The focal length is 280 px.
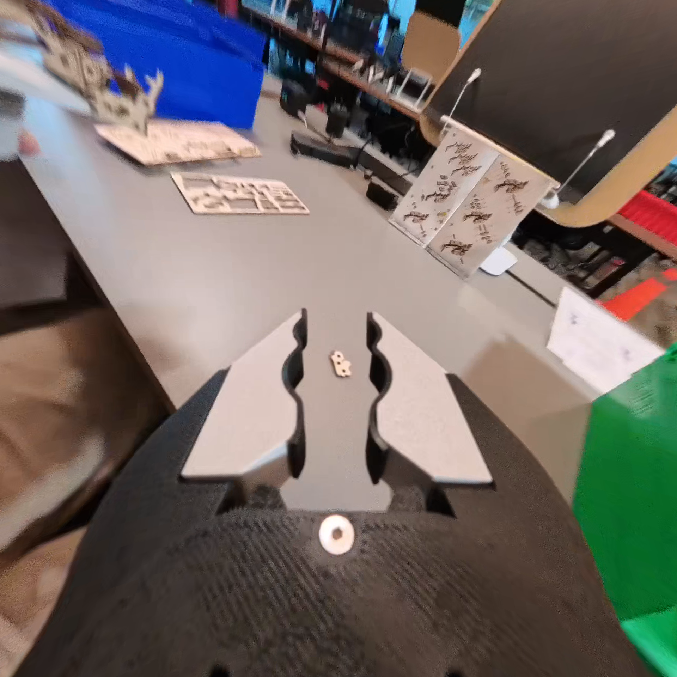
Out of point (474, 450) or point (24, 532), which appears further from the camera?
point (24, 532)

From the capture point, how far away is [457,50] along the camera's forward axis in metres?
1.495

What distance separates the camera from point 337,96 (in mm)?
2122

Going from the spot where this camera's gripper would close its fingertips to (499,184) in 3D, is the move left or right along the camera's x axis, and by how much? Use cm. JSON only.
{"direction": "right", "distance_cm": 23.8}

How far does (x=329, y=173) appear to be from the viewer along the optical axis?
571 mm

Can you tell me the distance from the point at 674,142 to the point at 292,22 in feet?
9.125

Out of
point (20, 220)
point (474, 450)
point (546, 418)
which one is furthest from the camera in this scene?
point (20, 220)

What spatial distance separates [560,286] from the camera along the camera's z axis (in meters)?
0.595

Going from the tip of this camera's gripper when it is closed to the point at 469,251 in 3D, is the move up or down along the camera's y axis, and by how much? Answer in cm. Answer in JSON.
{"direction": "up", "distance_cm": 12.2}

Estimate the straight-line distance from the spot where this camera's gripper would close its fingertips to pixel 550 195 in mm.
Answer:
434

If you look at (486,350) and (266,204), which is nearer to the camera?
(486,350)

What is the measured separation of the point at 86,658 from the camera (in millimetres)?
38

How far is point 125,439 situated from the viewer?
0.970 feet

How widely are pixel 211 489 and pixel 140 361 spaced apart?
0.640 feet

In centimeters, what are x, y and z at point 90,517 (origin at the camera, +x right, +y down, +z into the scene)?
(-24.0, 17.3, 27.4)

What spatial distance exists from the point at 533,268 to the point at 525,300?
172 mm

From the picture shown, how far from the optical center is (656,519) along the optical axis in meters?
0.175

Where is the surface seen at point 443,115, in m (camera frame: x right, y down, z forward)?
(0.172, -0.365, 0.465)

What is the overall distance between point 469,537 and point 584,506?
11.11 inches

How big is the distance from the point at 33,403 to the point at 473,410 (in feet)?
1.179

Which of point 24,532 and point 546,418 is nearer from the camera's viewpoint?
point 24,532

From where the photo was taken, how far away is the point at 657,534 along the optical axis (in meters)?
0.168

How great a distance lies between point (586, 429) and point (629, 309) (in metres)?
3.106

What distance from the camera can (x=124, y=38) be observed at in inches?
15.17

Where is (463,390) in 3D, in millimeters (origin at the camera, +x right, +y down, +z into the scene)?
(38, 16, 87)

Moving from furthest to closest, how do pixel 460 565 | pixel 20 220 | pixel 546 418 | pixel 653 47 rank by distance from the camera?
pixel 20 220 > pixel 653 47 > pixel 546 418 > pixel 460 565

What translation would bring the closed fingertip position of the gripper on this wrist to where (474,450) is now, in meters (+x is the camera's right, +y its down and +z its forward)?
(0.033, 0.042, -0.084)
